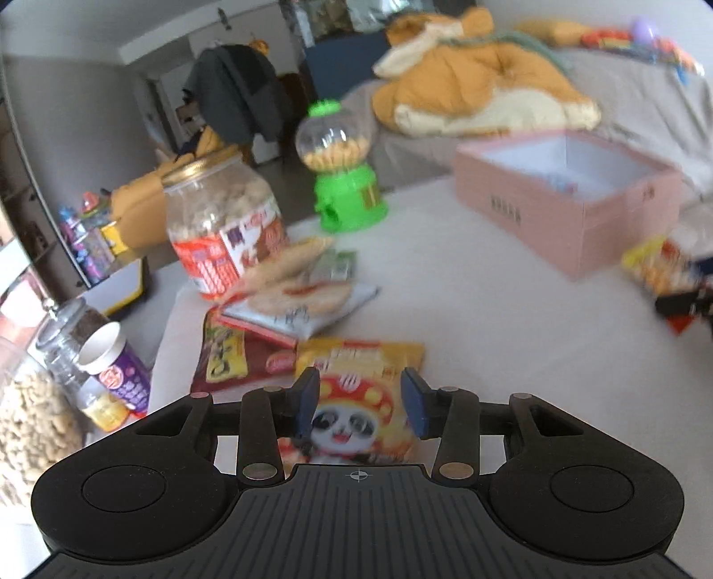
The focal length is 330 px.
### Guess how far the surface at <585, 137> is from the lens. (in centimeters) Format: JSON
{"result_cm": 32.8}

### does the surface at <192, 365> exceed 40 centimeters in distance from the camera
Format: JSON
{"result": false}

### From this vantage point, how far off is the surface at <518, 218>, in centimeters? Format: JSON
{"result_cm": 27.4}

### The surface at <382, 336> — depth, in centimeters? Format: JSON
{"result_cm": 23.6}

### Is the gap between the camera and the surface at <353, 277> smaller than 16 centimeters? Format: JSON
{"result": false}

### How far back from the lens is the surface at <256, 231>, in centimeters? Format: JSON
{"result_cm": 29.6}

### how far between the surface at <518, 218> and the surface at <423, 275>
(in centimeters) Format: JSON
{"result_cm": 10.5}

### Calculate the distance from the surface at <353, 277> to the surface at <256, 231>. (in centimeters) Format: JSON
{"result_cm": 10.0}

